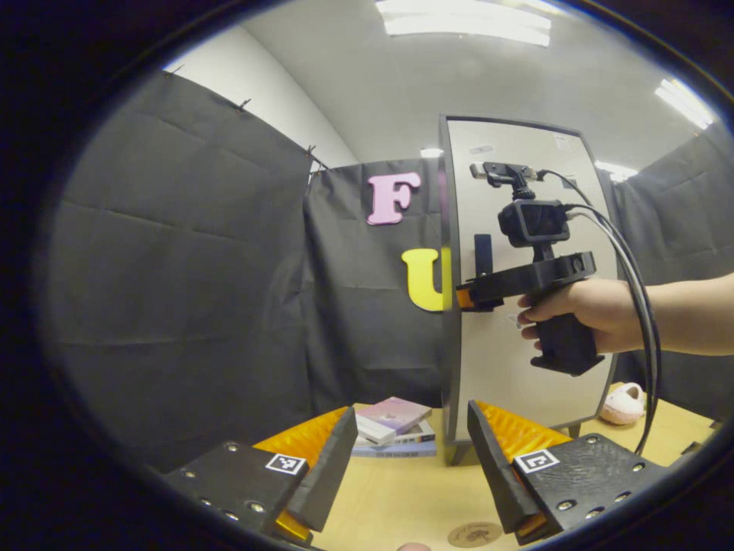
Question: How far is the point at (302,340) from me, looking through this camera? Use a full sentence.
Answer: The z-distance from the camera to the point at (302,340) is 114.2 cm.

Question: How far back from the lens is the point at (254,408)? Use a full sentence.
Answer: The point at (254,408) is at a depth of 83.4 cm.

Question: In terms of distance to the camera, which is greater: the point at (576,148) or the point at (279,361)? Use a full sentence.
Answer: Between the point at (576,148) and the point at (279,361), the one lying at greater depth is the point at (279,361).

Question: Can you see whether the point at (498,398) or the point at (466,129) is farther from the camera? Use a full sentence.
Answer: Comparing how far the point at (498,398) and the point at (466,129) are from the camera, the farther is the point at (466,129).

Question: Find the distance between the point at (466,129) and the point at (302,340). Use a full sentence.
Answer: A straight line from the point at (466,129) to the point at (302,340) would be 116.3 cm long.

